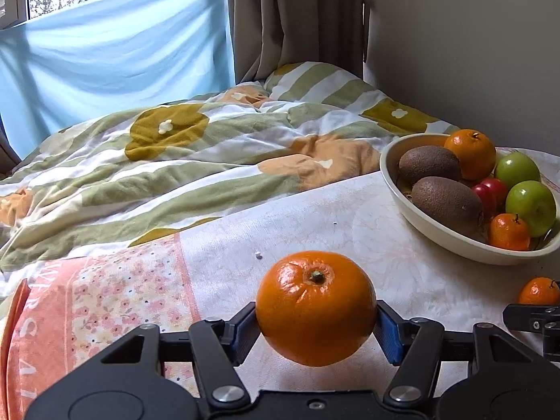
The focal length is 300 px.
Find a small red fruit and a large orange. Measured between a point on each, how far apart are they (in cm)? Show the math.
Small red fruit: pixel (499, 190), depth: about 24.3 cm
Large orange: pixel (316, 298), depth: about 11.5 cm
Gap in the image plane: about 18.6 cm
Depth gap = 24.3 - 11.5 = 12.8 cm
Distance = sqrt(gap in the image plane^2 + depth gap^2) = sqrt(18.6^2 + 12.8^2) = 22.6 cm
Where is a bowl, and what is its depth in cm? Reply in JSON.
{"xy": [445, 237], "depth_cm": 20.0}
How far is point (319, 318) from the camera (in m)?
0.11
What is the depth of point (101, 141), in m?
0.70
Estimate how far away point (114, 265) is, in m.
0.21
